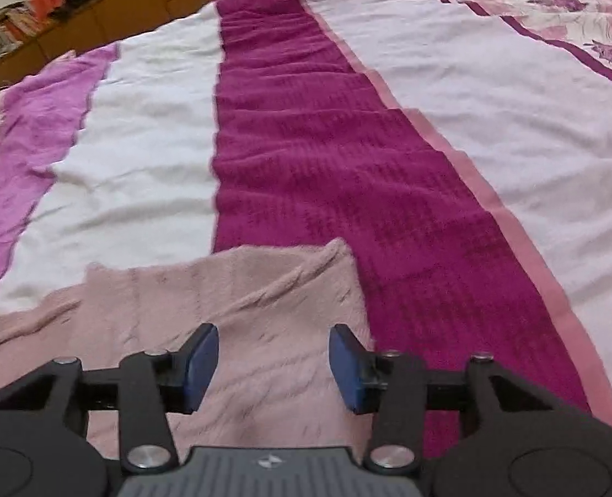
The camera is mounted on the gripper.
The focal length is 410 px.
Give the depth of pixel x=184, y=308 relative to the camera.
[1] 5.2 inches
[2] 9.6 inches
2
How far does the camera sit from pixel x=422, y=285?
[1] 4.4 inches
[2] 8.2 inches
2
Checking: how far is pixel x=225, y=15 from my camera right now?
[1] 31.1 inches
[2] 55.6 inches
1
Estimate the distance from the camera to pixel x=368, y=76.
[1] 5.2 inches
[2] 16.7 inches
[3] 9.3 inches
2
Depth of pixel x=202, y=243 from the viewer?
[1] 23.4 inches
[2] 2.9 inches
[3] 5.8 inches
[4] 11.7 inches
4
Looking at this photo, is pixel x=235, y=329 or pixel x=336, y=128 farther from where the picture was taken?
[1] pixel x=336, y=128
[2] pixel x=235, y=329
1
What distance separates pixel x=336, y=128 from pixel x=235, y=329?
[1] 8.7 inches
[2] 5.5 inches
1
